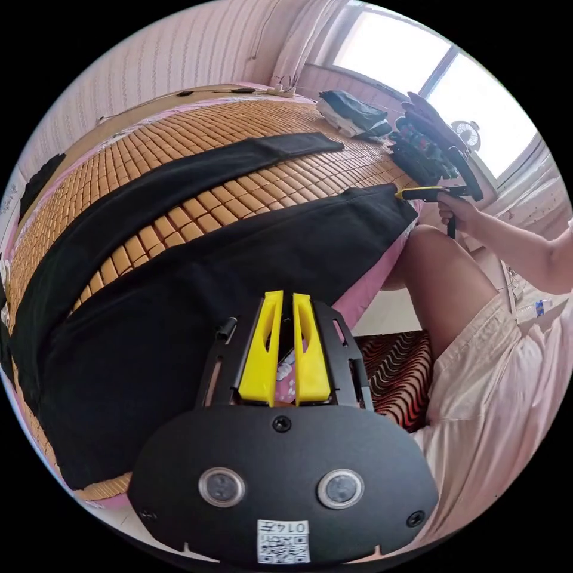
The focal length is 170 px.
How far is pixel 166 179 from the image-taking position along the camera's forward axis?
0.20 metres

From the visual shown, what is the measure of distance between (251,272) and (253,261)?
14 millimetres

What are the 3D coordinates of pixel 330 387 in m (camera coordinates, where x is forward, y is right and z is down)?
(0.063, 0.018, 0.040)

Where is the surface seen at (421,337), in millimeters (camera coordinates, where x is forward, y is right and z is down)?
(268, 271, 92)

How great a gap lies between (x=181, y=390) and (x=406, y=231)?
53.5 centimetres

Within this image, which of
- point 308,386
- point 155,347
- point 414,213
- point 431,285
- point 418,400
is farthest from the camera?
point 414,213

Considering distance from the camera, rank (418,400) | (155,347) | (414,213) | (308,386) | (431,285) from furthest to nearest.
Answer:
(414,213) > (431,285) > (418,400) > (155,347) > (308,386)

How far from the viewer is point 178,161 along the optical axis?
8.67 inches

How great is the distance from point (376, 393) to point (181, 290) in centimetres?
34.1

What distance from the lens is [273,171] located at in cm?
27.3

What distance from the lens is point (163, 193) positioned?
0.619 ft

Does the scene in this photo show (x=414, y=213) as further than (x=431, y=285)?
Yes

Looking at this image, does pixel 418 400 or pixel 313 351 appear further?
pixel 418 400

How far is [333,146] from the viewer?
0.38 meters

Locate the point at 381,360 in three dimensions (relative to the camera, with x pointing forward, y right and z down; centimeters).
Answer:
(30.7, 20.0, 14.6)

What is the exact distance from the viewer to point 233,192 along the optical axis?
22.9 centimetres

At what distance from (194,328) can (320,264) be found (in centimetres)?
16.9

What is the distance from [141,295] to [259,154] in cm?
33.8

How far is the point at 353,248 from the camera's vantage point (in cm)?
24.1

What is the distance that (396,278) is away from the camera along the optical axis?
0.42 meters

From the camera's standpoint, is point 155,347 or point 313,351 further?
point 155,347

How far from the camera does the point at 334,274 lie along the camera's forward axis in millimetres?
216

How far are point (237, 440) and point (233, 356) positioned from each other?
3.9 cm
